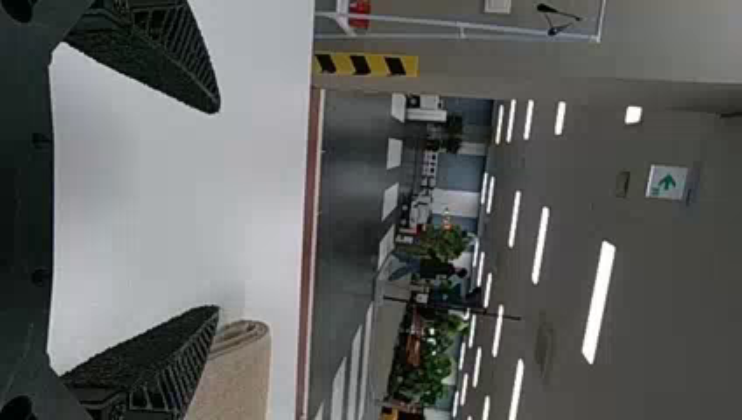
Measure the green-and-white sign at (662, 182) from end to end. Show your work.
Physical size ≈ 23.1 cm
Edges: (649, 181), (685, 184)
Size in pixels = √((685 − 649)² + (184 − 181)²) = 36 px
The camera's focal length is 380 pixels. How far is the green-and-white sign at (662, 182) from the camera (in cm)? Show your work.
Distance from the camera = focal length × physical size / size in pixels = 380 × 23.1 / 36 = 243.8 cm
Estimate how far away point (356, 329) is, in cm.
542.1
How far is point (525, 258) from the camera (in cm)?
703.5
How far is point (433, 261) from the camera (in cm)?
894.6
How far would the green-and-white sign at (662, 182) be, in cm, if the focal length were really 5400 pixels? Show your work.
Distance from the camera = focal length × physical size / size in pixels = 5400 × 23.1 / 36 = 3465.0 cm
